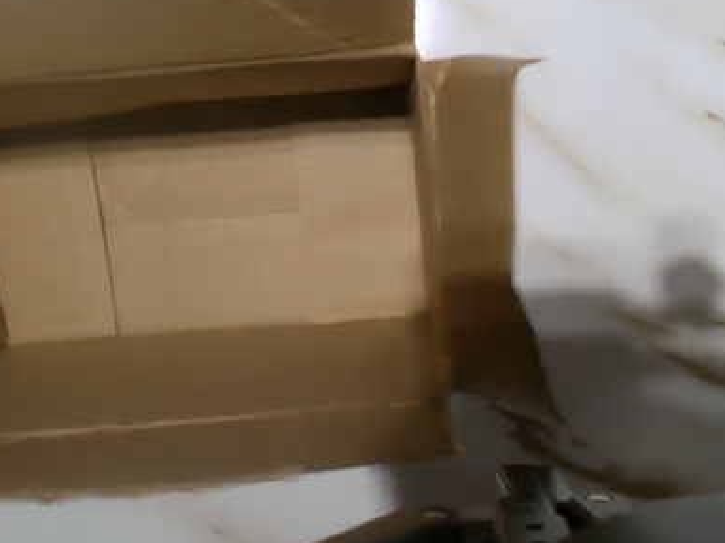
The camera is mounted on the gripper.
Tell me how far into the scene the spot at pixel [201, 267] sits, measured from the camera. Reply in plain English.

I'd estimate 42.9 centimeters.

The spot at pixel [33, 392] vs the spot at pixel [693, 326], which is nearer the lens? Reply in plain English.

That would be the spot at pixel [33, 392].

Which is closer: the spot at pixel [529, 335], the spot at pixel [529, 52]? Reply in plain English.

The spot at pixel [529, 335] is nearer.

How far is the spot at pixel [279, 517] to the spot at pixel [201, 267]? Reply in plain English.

Around 13.9 centimeters.

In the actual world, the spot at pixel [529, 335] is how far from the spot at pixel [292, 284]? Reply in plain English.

They're about 20.6 centimeters apart.

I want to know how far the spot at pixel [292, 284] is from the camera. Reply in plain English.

Maybe 42.8 centimeters.

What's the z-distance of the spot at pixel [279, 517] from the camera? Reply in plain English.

45.3 centimeters.

